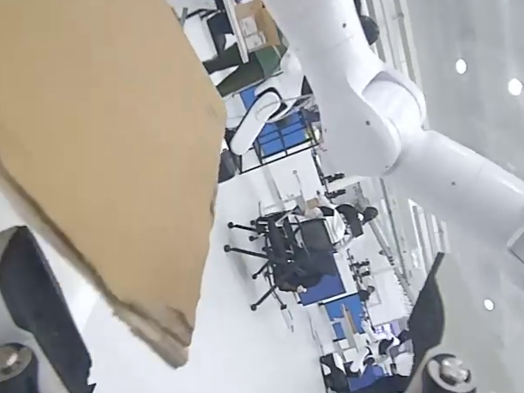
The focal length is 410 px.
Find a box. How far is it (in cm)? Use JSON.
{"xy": [256, 23], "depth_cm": 250.5}
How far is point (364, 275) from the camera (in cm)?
690.7
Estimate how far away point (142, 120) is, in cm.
14.8
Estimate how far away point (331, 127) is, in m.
0.494
